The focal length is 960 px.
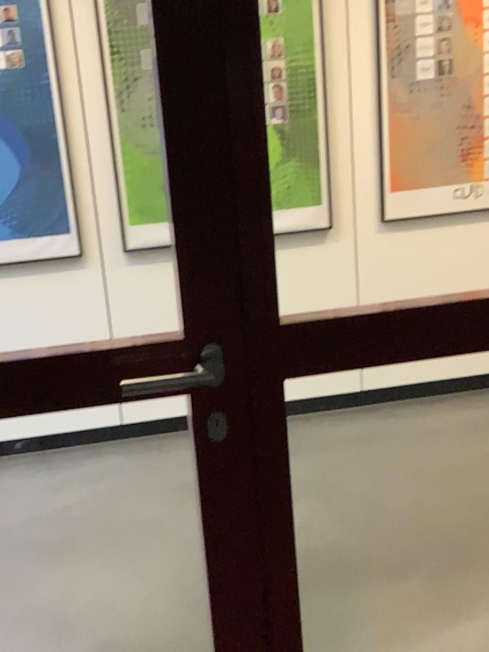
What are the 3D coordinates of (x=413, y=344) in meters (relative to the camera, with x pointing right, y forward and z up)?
(0.27, 1.53, -0.03)

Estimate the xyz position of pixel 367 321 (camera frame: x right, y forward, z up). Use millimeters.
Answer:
(194, 1522, 6)

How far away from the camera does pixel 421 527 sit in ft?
10.7

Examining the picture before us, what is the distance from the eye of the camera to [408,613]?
8.90 feet

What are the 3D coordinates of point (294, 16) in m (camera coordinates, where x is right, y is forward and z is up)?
(0.21, 4.05, 1.27)

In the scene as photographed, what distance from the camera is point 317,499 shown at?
11.7 ft

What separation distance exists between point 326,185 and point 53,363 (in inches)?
115

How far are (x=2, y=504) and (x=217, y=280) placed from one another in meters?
2.58

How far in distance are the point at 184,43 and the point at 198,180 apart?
187 millimetres

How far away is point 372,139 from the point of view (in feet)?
13.8

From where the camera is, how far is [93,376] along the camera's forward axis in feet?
4.72

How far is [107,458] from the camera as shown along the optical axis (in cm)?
414

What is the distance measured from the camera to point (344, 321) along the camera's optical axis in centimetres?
153

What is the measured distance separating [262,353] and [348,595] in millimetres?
1571

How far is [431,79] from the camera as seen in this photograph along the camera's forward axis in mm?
4211

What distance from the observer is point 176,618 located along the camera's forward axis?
2803 millimetres
